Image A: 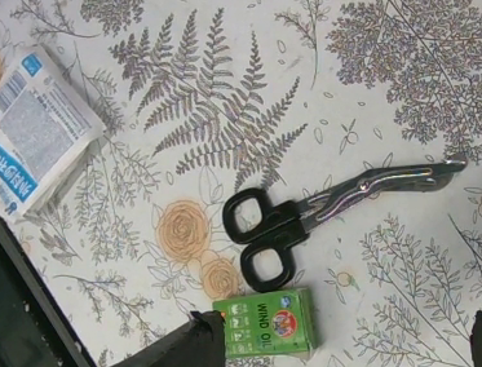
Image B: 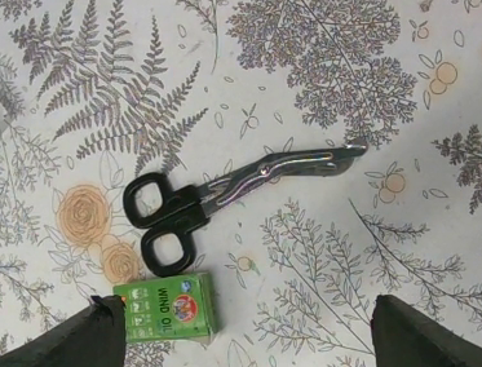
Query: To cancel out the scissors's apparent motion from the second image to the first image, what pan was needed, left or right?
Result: right
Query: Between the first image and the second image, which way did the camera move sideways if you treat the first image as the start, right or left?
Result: right
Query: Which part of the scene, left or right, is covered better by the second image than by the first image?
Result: right
